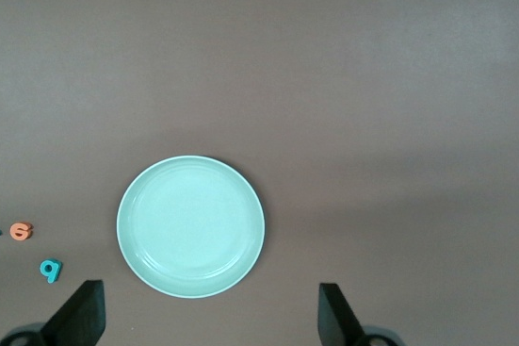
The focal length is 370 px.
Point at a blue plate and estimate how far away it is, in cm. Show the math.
Pixel: (191, 213)
Edges: (117, 226), (264, 226)
Size in the image = 264 - 117 = 147 px
Physical size: about 19.8 cm
Distance = focal length * physical size / size in the image = 370 * 19.8 / 147 = 49.8 cm
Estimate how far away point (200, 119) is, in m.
0.49
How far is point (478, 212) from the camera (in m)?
0.51
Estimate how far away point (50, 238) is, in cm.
51.8
